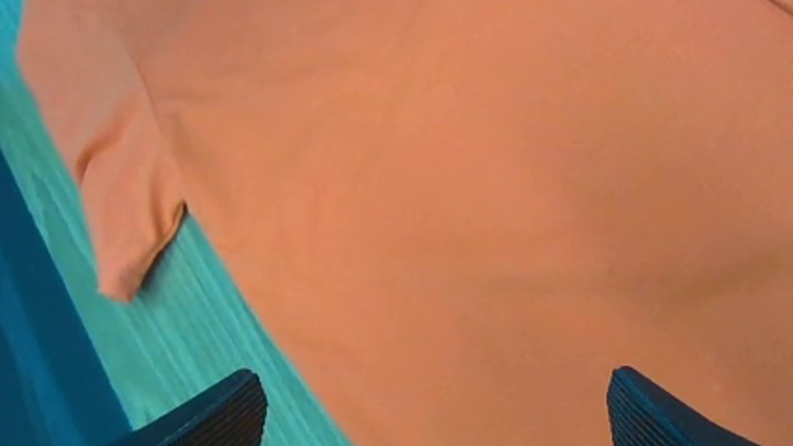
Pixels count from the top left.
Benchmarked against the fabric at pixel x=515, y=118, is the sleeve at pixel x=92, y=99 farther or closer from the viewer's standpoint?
farther
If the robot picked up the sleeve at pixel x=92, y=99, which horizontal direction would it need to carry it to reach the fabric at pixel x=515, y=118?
right
